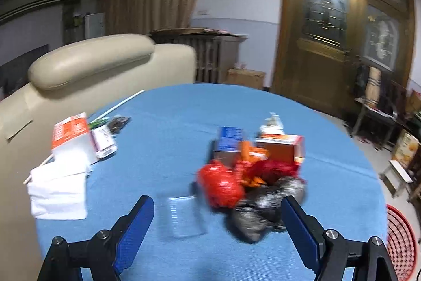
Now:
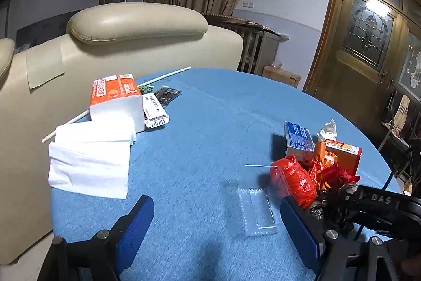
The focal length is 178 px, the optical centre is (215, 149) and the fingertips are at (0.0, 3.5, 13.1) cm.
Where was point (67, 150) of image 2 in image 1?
[41, 187]
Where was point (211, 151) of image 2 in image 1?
[151, 168]
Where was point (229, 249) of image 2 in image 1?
[160, 249]
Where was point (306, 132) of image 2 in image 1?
[241, 132]
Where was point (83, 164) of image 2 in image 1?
[53, 196]
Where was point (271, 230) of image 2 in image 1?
[200, 231]
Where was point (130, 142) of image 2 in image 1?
[86, 173]
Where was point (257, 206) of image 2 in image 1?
[187, 211]
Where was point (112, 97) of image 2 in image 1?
[67, 139]
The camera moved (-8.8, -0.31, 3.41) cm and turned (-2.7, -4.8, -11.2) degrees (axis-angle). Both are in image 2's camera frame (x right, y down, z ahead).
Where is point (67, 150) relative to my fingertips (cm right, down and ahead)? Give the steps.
Match in image 1: (41, 187)
Lens distortion: too large to triangulate
Depth ≈ 17.6 cm
Right of the camera ≈ -19.9 cm
Down from the camera ≈ 0.1 cm
Offset = (right, down, depth) - fingertips = (-19.9, 0.1, 17.6) - (0.0, 3.5, 13.1) = (-19.9, -3.4, 4.5) cm
Between the fingers? no
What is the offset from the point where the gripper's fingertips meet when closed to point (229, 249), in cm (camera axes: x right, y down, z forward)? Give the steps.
Match in image 1: (160, 249)
Lens distortion: too large to triangulate
Depth ≈ 16.7 cm
Right of the camera ≈ 1.5 cm
Down from the camera ≈ 10.5 cm
Offset = (right, down, depth) - fingertips = (1.5, 10.5, 16.7) - (0.0, 3.5, 13.1) = (1.5, 7.0, 3.6) cm
Between the fingers? no
